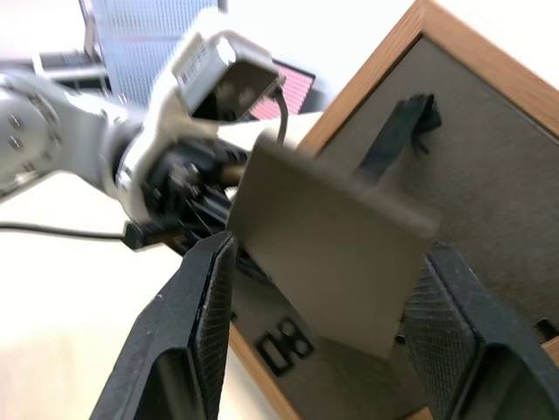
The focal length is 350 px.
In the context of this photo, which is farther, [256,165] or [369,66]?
[369,66]

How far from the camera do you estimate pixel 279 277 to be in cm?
9.7

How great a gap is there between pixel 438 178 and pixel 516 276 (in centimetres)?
4.5

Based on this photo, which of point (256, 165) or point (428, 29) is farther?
point (428, 29)

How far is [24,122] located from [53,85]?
2.9 cm

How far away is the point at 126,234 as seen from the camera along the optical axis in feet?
0.52

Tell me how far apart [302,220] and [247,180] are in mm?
19

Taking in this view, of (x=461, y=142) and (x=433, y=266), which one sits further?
(x=461, y=142)

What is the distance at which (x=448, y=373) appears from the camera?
0.217 ft

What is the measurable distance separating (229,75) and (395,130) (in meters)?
0.08

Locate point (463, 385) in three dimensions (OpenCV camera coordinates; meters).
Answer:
(0.035, 0.033, 0.063)

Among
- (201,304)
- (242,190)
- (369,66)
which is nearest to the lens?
(201,304)

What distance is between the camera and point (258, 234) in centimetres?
9.7

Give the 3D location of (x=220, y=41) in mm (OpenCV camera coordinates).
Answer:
(-24, -73, 150)

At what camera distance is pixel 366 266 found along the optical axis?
8.1cm

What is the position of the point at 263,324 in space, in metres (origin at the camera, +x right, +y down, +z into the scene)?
(-0.006, 0.059, 0.177)

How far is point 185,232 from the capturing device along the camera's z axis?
0.17 meters

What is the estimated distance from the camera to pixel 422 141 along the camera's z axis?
0.14 meters

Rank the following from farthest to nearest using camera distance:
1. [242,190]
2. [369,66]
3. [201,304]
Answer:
[369,66] → [242,190] → [201,304]

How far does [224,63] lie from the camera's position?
15.0 cm

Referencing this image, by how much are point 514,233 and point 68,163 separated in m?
0.23

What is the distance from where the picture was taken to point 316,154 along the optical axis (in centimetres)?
15.5

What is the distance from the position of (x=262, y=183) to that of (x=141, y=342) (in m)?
0.05
